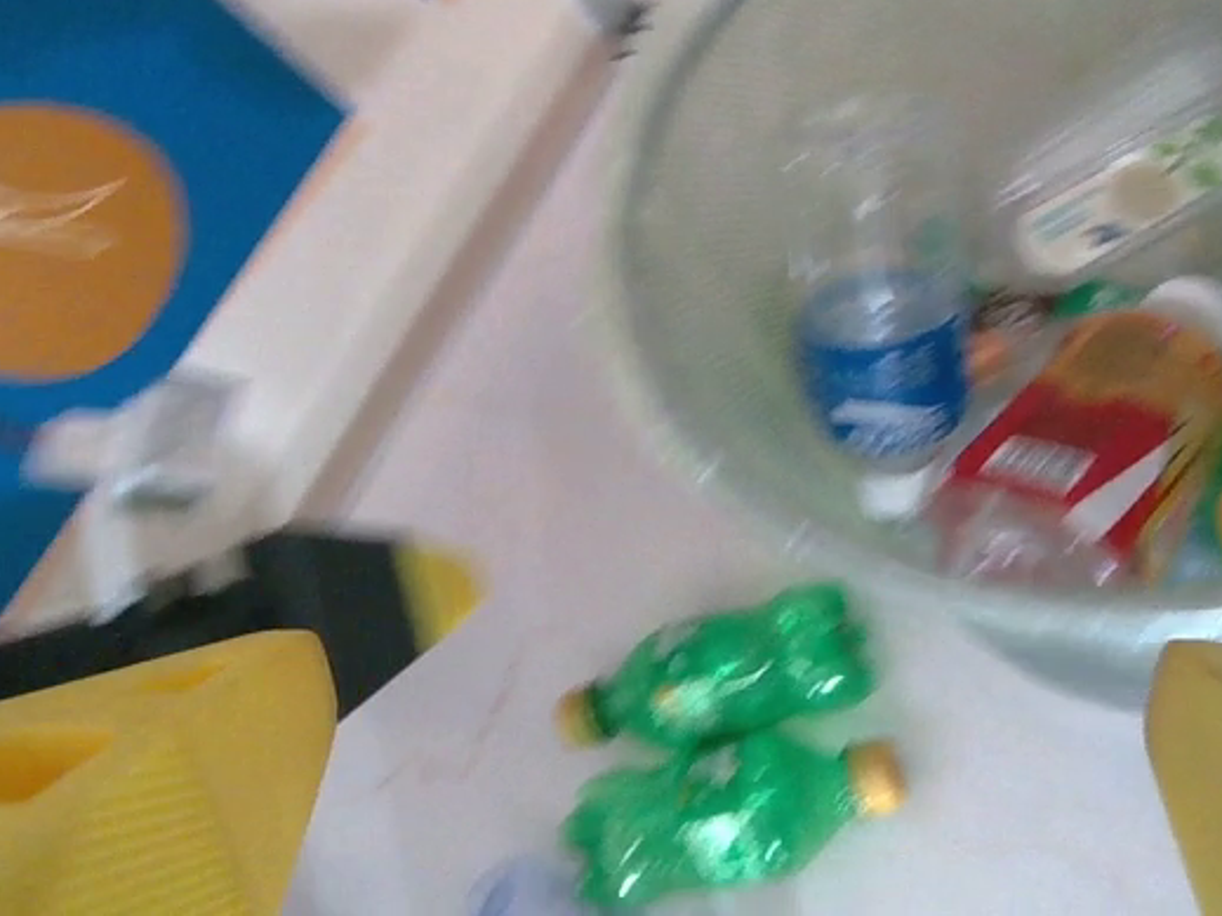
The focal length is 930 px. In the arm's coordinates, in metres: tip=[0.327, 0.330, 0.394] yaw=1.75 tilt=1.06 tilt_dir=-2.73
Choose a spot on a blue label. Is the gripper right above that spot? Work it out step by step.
Blue label: at (888, 399)
Where the gripper would land: (1079, 852)
Offset right in the image ≈ -0.025 m
Offset up in the image ≈ 0.137 m
Image right, in the arm's axes = (cos(yaw), sin(yaw)) = (cos(1.75), sin(1.75)) = (-0.178, 0.984)
Image up, in the arm's axes = (-sin(yaw), cos(yaw)) = (-0.984, -0.178)
Move = offset right · image right + offset up · image up = -0.025 · (-0.178, 0.984) + 0.137 · (-0.984, -0.178) = (-0.130, -0.049) m
Target = tip + move = (0.327, 0.330) + (-0.130, -0.049) = (0.197, 0.281) m
Length of the move = √((-0.130)² + (-0.049)²) = 0.139 m
Lined up (within 0.02 m)? 0.139 ≥ 0.02, so no
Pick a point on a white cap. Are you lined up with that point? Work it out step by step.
White cap: at (1197, 302)
Where the gripper would land: (1079, 852)
Offset right in the image ≈ 0.079 m
Offset up in the image ≈ 0.148 m
Image right, in the arm's axes = (cos(yaw), sin(yaw)) = (cos(1.75), sin(1.75)) = (-0.178, 0.984)
Image up, in the arm's axes = (-sin(yaw), cos(yaw)) = (-0.984, -0.178)
Move = offset right · image right + offset up · image up = 0.079 · (-0.178, 0.984) + 0.148 · (-0.984, -0.178) = (-0.160, 0.051) m
Target = tip + move = (0.327, 0.330) + (-0.160, 0.051) = (0.167, 0.381) m
Length of the move = √((-0.160)² + 0.051²) = 0.168 m
Lined up (within 0.02 m)? 0.168 ≥ 0.02, so no
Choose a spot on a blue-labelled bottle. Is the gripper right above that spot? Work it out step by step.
Blue-labelled bottle: at (872, 175)
Where the gripper would land: (1079, 852)
Offset right in the image ≈ -0.020 m
Offset up in the image ≈ 0.226 m
Image right, in the arm's axes = (cos(yaw), sin(yaw)) = (cos(1.75), sin(1.75)) = (-0.178, 0.984)
Image up, in the arm's axes = (-sin(yaw), cos(yaw)) = (-0.984, -0.178)
Move = offset right · image right + offset up · image up = -0.020 · (-0.178, 0.984) + 0.226 · (-0.984, -0.178) = (-0.219, -0.060) m
Target = tip + move = (0.327, 0.330) + (-0.219, -0.060) = (0.108, 0.270) m
Length of the move = √((-0.219)² + (-0.060)²) = 0.227 m
Lined up (within 0.02 m)? 0.227 ≥ 0.02, so no
